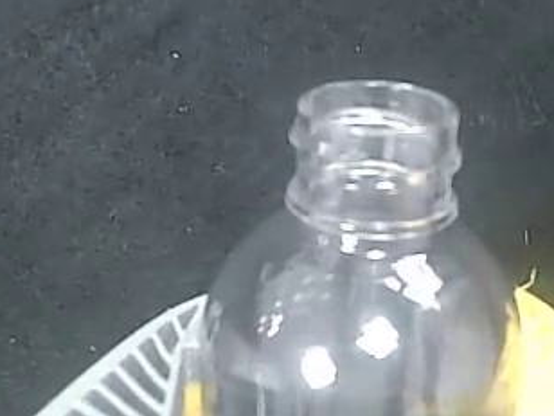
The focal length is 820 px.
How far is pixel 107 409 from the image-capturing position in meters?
0.104

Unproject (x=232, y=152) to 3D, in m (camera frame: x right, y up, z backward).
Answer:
(-0.011, 0.014, -0.205)

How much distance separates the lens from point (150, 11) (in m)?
0.202

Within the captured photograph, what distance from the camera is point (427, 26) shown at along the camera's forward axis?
192mm

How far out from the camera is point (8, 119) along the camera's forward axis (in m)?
0.212

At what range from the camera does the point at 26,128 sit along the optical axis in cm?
21.2

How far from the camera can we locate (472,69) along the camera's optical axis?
192mm

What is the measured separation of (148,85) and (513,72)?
0.292 feet

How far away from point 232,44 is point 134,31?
25 millimetres

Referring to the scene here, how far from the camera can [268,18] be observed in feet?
0.650

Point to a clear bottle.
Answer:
[364,377]

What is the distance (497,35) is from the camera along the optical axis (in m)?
0.190

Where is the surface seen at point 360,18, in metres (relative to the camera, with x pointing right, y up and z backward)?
(0.020, 0.045, -0.195)

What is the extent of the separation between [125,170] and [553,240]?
10.8 centimetres

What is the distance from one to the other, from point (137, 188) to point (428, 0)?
0.280 ft
